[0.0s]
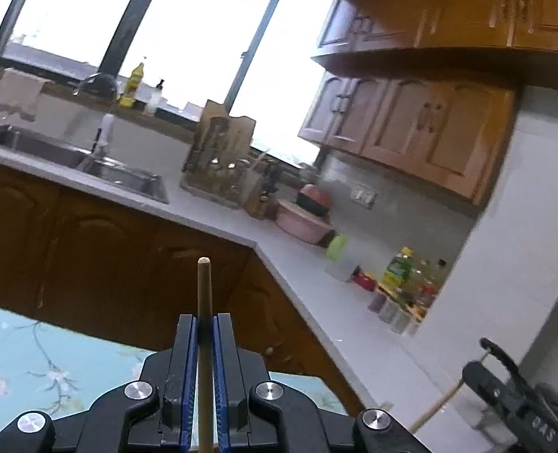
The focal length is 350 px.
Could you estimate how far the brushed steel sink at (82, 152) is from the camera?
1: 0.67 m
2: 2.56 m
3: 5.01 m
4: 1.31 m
4: 1.31 m
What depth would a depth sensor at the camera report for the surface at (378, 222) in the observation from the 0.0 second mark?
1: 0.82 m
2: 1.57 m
2: 1.57 m
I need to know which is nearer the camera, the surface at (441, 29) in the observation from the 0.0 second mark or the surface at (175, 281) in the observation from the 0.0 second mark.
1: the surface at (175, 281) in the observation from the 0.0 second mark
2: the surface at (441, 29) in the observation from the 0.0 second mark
2: the surface at (441, 29) in the observation from the 0.0 second mark
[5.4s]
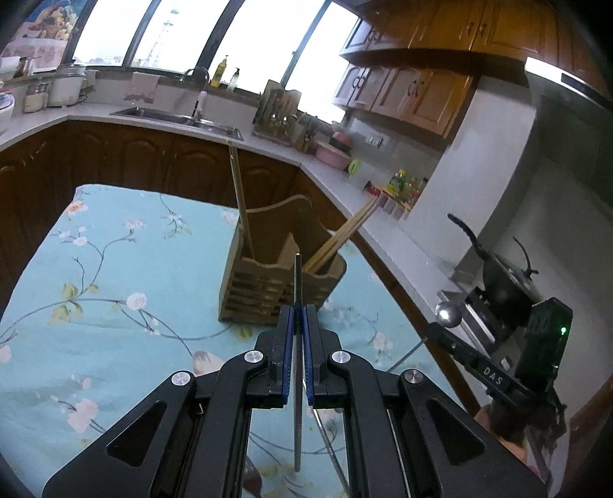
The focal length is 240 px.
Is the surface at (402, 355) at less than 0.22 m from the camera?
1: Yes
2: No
2: No
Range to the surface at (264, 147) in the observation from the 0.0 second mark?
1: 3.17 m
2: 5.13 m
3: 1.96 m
3: 1.96 m
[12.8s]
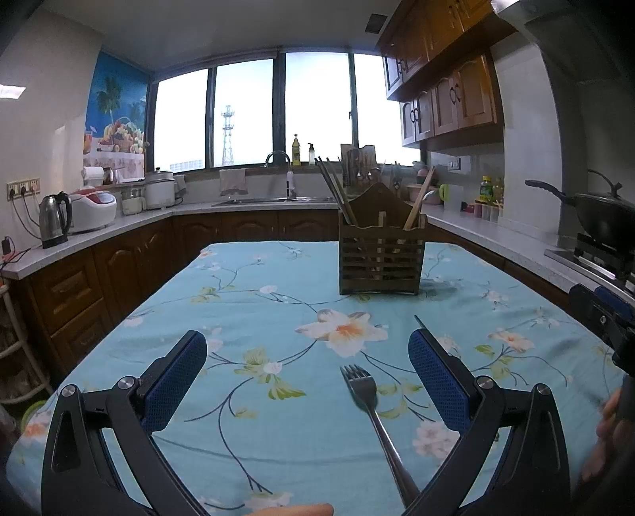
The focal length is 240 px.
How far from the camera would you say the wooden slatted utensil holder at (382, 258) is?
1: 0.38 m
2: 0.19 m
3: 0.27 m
1: 0.38 m
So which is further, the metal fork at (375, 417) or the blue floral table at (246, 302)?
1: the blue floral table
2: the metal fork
1: the blue floral table
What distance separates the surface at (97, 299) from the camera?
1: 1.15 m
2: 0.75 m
2: 0.75 m
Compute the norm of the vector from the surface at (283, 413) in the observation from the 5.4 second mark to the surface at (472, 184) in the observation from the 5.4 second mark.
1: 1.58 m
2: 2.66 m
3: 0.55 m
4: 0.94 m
4: 0.94 m
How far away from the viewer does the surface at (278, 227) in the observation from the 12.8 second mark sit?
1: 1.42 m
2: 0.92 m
1: 1.42 m
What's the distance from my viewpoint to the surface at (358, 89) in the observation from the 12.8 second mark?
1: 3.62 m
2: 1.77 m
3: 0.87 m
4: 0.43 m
2: 1.77 m
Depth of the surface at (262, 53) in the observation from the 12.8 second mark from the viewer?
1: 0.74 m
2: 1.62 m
2: 1.62 m
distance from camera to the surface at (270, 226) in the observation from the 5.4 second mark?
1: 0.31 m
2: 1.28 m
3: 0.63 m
1: 0.31 m
